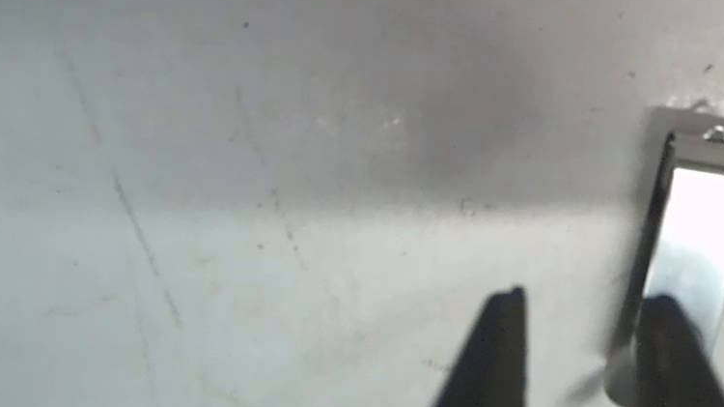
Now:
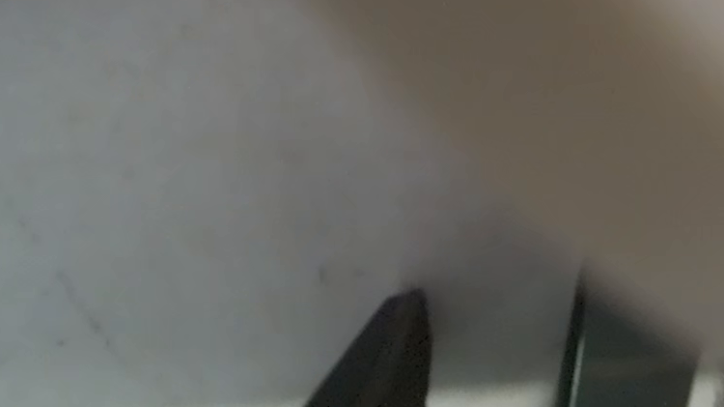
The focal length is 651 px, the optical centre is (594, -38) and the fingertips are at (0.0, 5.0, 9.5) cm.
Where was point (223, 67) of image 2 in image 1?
[422, 41]
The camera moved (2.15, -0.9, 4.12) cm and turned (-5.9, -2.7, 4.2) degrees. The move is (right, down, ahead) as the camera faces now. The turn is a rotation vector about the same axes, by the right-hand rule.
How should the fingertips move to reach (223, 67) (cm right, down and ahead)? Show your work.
Same point in image 1: (422, 41)
Lens distortion: small
Corrected for the turn = (422, 41) rotated by (5.9, 2.7, -4.2) degrees = (459, -16)
Shift in x = 459 - 223 = 236 px
Pixels from centre = 459 - 594 = -135 px
Depth = (focal length * move right - pixels from centre * move ahead) / shift = (651 * 2.15 - (-135) * 4.12) / 236 = (1399.65 - (-556.2)) / 236 = 1955.85 / 236 = 8.3 cm
Right of the camera = (x - centre x) * depth / focal length = (223 - 594) * 8.3 / 651 = -4.7 cm
Down from the camera = (y - centre y) * depth / focal length = (67 - (-38)) * 8.3 / 651 = 1.3 cm
From the fingertips = (right, down, depth) - fingertips = (-4.7, 1.3, 8.3) - (0.0, 5.0, 9.5) = (-4.7, -3.7, -1.2) cm
Between the fingers? no
